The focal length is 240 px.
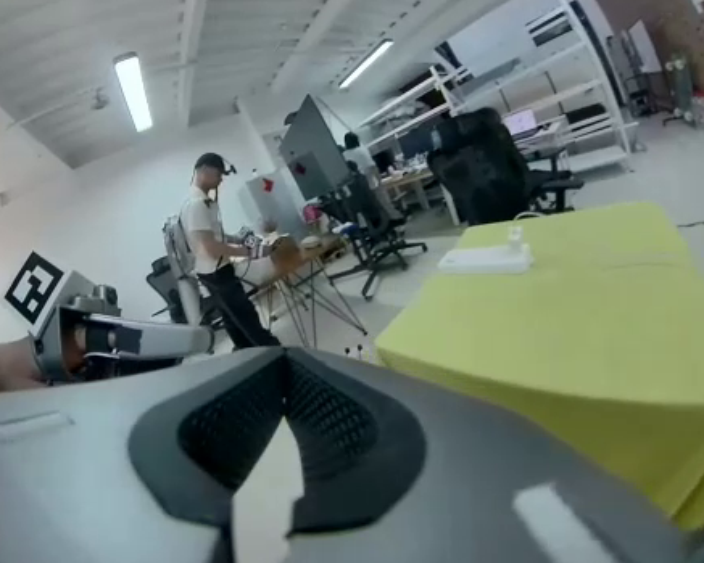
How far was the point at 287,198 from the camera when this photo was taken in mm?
2925

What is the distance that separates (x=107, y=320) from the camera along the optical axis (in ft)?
0.421

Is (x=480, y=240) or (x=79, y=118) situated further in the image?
(x=79, y=118)

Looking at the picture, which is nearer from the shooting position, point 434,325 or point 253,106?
point 434,325

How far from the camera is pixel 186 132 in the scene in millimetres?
2386

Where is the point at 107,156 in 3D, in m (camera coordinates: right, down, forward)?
(-3.070, -1.476, 1.803)

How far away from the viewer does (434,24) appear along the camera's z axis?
2.398 m

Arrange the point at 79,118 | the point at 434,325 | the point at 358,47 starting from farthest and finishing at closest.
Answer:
the point at 358,47
the point at 79,118
the point at 434,325

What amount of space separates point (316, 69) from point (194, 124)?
215.2 cm

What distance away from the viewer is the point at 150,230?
2.330 meters

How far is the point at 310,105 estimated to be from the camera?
138.8 cm

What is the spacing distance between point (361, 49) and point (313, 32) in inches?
56.44

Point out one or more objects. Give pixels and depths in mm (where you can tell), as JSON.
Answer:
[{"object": "small white charger", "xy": [519, 235]}, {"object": "power strip", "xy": [490, 254], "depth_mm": 590}]

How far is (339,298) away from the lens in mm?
2421

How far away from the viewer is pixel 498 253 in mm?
580

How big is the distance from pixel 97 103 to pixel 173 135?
5.161ft

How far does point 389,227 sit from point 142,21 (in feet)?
9.301

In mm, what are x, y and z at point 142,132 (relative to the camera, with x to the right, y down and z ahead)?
(-2719, -1902, 2026)
